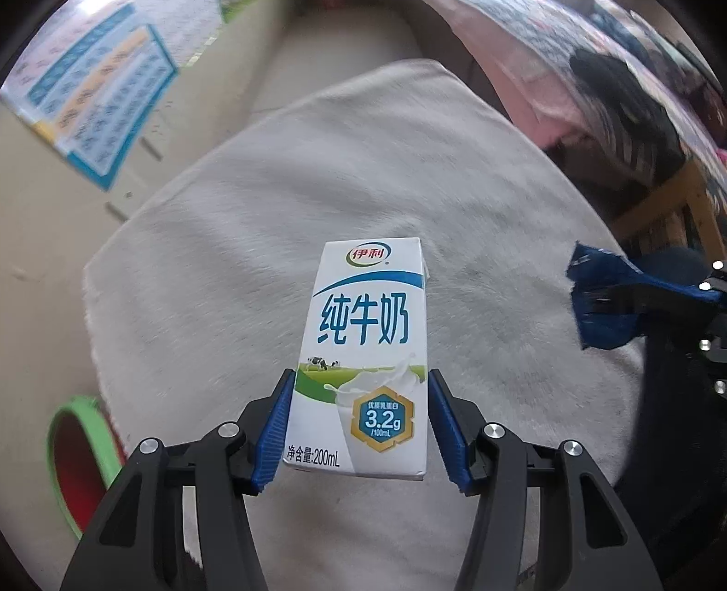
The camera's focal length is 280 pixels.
Compare the surface at (172, 404) with the surface at (350, 268): which one is closer to the camera? Tell me briefly. -> The surface at (350, 268) is in front.
Could you tell me how far apart the surface at (536, 467) and the surface at (282, 188) really are? Tell me briefly. -> Roughly 10.2 inches in a straight line.
please estimate depth for the surface at (322, 185)
Tell me briefly. -> 9.2 inches from the camera.
Distance of the surface at (282, 188) from the lens? Tell me briefly. -> Around 9.3 inches.
Guess how far the surface at (578, 280) is from the lens. Tell me briefly. -> That's 4.5 inches.
How far would I have to move to get from the surface at (350, 268) to the surface at (361, 497) in a straight line? Tell me briefly. -> About 6.6 inches, straight-line.
